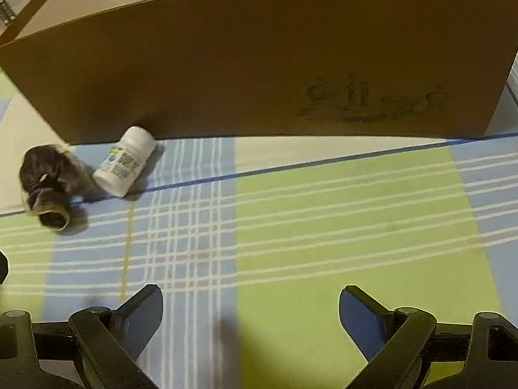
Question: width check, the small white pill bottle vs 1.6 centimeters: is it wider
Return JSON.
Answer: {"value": true}

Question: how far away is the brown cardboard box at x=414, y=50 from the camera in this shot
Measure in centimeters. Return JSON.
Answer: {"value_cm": 18.2}

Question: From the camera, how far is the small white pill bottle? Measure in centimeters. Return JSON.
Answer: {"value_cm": 26.3}

